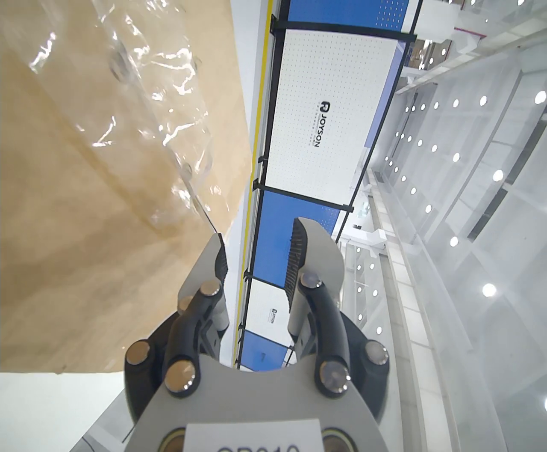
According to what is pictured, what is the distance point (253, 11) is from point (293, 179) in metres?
1.512

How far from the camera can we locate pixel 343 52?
1682 millimetres

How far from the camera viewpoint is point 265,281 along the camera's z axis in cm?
331.5

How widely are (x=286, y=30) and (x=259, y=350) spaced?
4.733 meters

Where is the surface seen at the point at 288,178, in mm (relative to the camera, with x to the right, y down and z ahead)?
(282, -610, 2419)

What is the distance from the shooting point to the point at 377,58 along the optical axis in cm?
160.7

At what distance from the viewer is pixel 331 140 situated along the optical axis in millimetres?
2054

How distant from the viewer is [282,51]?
1.852 metres

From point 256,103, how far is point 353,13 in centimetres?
108.1

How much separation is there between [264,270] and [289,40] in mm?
2771

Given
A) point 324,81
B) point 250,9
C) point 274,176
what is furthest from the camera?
point 274,176

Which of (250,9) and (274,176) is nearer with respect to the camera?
(250,9)

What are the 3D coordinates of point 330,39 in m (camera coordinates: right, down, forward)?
(0.588, -1.678, 1.670)

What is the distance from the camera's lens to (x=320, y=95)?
6.264 feet

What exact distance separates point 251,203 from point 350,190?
1.165 m

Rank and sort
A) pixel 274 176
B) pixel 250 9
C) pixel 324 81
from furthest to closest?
pixel 274 176
pixel 324 81
pixel 250 9

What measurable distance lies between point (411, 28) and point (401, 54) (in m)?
0.186

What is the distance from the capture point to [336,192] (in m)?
2.281

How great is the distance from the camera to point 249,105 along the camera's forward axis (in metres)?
1.840

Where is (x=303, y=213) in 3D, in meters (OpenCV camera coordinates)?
(0.478, -0.209, 2.548)

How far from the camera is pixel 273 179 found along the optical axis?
2.495m

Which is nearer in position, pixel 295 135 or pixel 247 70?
pixel 247 70

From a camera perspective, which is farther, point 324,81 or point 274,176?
point 274,176
